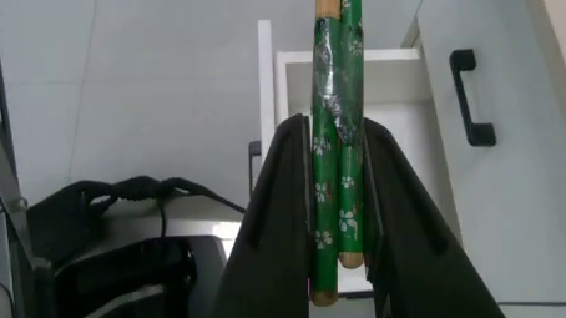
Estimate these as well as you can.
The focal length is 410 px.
Prompt: Checking: how far is the chopsticks @ (333, 66) from my camera right now?
Options: 4 in | 8 in
Response: 4 in

Prompt: From the camera, how far is the spot at (454, 46)?
Options: 17 in | 6 in | 30 in | 10 in
Response: 17 in

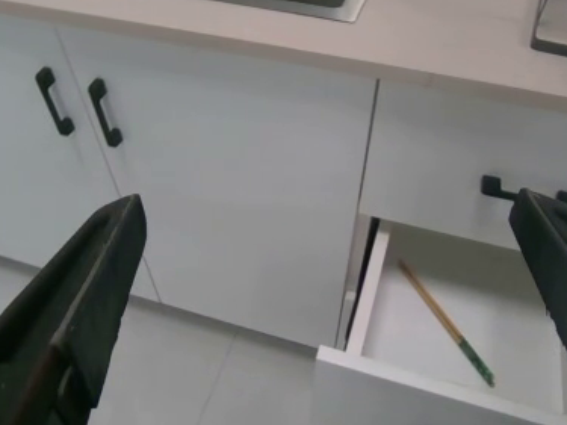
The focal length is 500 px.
Prompt: Checking: how far is the spot at (431, 206) from my camera right now?
Options: 25 in | 18 in
Response: 25 in

Prompt: From the camera, how far is the drawer @ (448, 406)?
Options: 4 in | 10 in | 21 in | 2 in
Response: 21 in

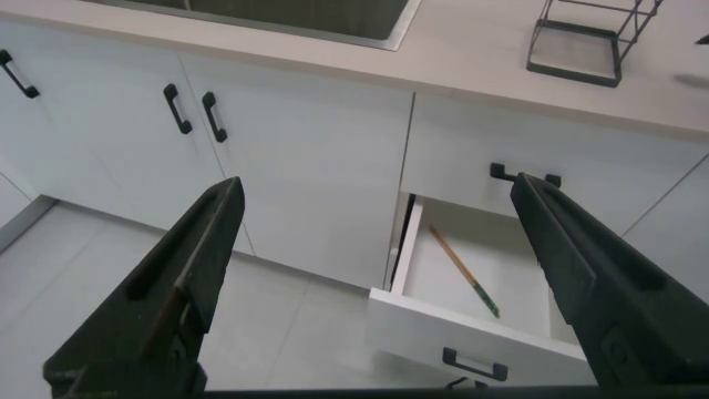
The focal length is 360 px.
Prompt: Checking: how far is the drawer @ (401, 261) from my camera right now?
Options: 8 in | 25 in | 17 in | 12 in
Response: 25 in

Prompt: From the camera, how far is the spot at (341, 336)?
Options: 19 in | 9 in | 90 in | 42 in
Response: 42 in

